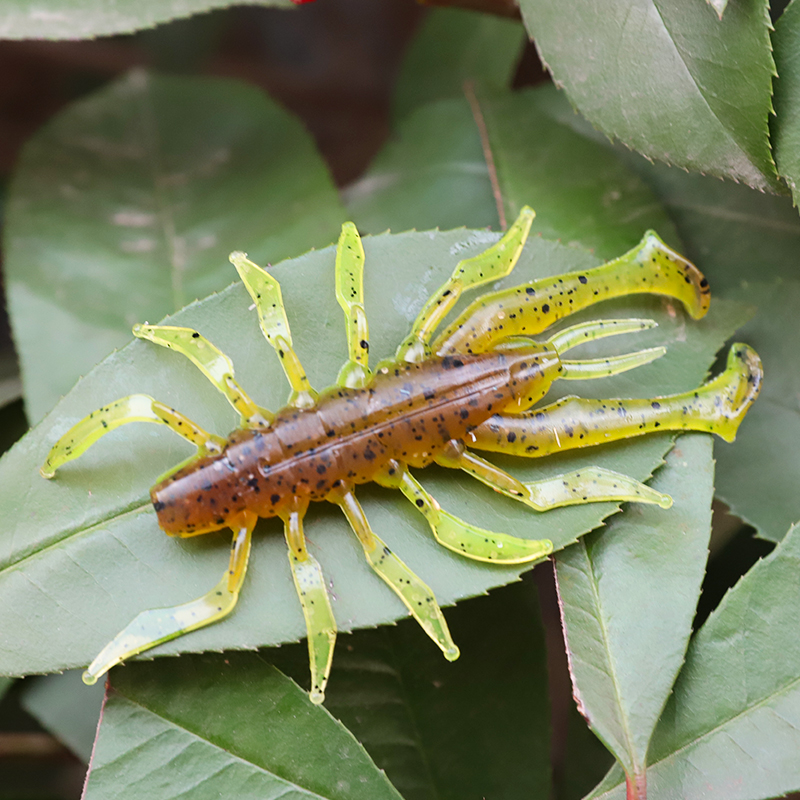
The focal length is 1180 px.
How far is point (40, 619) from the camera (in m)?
0.118
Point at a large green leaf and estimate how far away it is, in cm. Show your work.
Position in the image: (637, 605)
Opposite edges: (607, 746), (682, 437)
Size in the image = √((682 − 607)² + (746 − 437)²) = 318 px
Actual size ≈ 3.3 cm
Depth = focal length × actual size ÷ size in the image = 1180 × 3.3 ÷ 318 = 12.2 cm
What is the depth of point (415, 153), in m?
0.154
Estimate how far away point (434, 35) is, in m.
0.170
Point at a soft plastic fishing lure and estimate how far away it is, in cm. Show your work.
Position in the image: (411, 427)
Opposite edges: (46, 477), (746, 347)
Size in the image = √((746 − 46)² + (477 − 347)²) = 712 px
Actual size ≈ 7.4 cm
Depth = focal length × actual size ÷ size in the image = 1180 × 7.4 ÷ 712 = 12.3 cm
